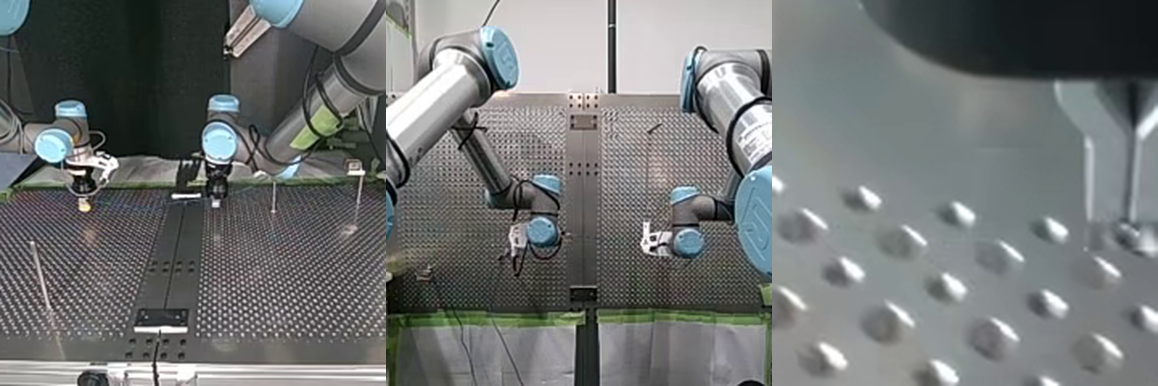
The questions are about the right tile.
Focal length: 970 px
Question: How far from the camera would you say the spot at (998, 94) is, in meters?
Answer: Approximately 0.236 meters.

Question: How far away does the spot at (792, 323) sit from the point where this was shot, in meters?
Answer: Approximately 0.184 meters.

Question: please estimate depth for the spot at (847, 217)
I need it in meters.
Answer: Approximately 0.203 meters.

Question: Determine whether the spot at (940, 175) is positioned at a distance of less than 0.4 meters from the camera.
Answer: Yes.

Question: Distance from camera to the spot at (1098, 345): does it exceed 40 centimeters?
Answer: No.

